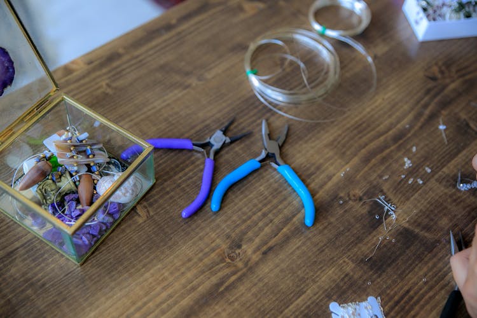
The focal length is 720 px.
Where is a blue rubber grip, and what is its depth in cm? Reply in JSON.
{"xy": [301, 193], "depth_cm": 62.1}
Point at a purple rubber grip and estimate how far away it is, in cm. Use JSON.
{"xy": [158, 145], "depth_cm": 63.8}
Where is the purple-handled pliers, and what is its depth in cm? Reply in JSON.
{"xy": [197, 146], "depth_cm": 64.2}
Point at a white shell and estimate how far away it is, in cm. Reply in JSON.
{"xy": [123, 191], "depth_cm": 59.0}
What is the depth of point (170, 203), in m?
0.616
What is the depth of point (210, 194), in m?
0.622
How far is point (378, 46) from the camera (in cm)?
73.5
